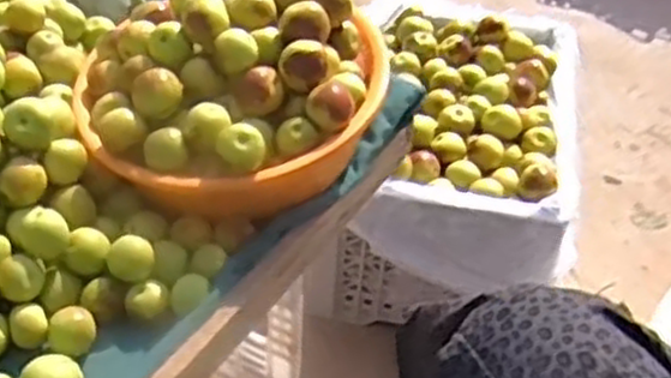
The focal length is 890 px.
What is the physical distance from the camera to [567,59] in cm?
125.8

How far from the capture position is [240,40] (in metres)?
0.708

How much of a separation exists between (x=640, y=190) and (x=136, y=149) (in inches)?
38.34

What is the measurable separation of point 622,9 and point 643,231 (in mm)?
1135

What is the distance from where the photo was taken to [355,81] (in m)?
0.733

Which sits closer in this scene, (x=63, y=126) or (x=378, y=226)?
(x=63, y=126)

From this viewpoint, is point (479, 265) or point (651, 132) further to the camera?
point (651, 132)

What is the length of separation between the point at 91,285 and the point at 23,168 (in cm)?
10.8

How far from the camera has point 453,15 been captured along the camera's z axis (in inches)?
51.84

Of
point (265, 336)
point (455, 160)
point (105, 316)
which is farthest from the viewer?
point (455, 160)

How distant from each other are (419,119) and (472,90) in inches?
4.47

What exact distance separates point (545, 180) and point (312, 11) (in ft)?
1.373

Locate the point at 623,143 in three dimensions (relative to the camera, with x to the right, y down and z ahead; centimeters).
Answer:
(47.9, -7.7, 154.7)

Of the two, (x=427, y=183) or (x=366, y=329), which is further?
(x=366, y=329)

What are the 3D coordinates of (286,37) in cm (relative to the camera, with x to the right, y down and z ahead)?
(-4.1, -12.6, 73.4)

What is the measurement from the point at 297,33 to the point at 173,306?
0.246m

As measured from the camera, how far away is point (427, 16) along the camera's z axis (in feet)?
4.321

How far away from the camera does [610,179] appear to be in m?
1.442

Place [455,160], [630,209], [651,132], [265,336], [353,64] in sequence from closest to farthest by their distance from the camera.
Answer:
[353,64] < [265,336] < [455,160] < [630,209] < [651,132]

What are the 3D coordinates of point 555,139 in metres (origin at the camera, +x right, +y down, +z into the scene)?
(0.263, -0.060, 1.104)

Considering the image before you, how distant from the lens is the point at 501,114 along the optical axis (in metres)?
1.113

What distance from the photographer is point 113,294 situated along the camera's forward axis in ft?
2.169

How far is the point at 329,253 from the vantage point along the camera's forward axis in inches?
44.51
